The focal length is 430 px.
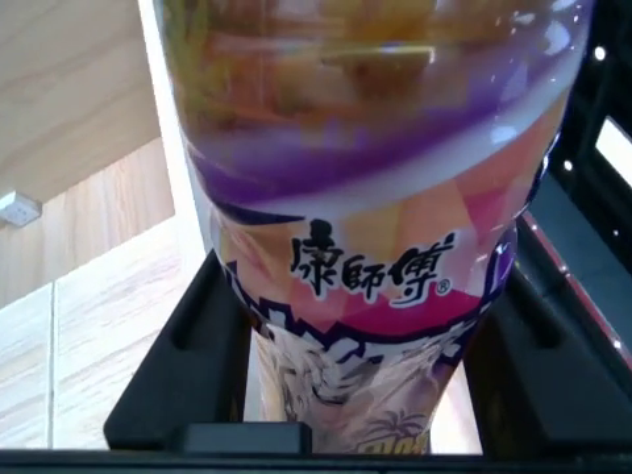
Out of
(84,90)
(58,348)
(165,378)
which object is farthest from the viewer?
(84,90)

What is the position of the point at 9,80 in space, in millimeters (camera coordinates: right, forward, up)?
(-695, 972, 354)

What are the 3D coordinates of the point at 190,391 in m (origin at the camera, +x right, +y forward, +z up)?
(-0.021, 0.073, -0.026)

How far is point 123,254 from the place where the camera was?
0.34 meters

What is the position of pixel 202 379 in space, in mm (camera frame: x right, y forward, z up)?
(-20, 75, -25)

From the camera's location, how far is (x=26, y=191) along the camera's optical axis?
1.18 metres

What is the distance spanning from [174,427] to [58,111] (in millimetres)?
1207

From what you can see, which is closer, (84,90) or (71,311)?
(71,311)

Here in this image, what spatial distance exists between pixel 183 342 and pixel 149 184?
1.11 metres

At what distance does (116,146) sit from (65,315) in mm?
952

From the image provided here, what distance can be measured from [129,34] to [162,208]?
0.40m

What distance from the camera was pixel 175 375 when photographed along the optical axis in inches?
2.97

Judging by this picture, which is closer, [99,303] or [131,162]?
[99,303]

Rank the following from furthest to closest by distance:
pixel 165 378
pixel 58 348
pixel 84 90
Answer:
pixel 84 90 > pixel 58 348 > pixel 165 378

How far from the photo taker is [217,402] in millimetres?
71

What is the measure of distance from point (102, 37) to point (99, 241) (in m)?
0.47

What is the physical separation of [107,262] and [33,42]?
863 millimetres

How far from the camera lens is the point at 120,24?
3.148 feet

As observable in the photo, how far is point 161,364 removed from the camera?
78mm

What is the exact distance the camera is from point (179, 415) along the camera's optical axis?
0.07m

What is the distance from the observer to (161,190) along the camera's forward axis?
42.09 inches

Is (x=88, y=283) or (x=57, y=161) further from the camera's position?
(x=57, y=161)

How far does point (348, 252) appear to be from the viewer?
65mm
